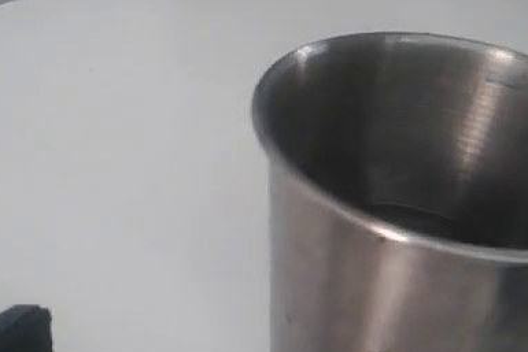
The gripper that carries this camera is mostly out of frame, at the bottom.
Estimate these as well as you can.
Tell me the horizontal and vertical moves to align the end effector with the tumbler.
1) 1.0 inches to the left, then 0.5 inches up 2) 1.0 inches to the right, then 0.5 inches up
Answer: 2) 1.0 inches to the right, then 0.5 inches up
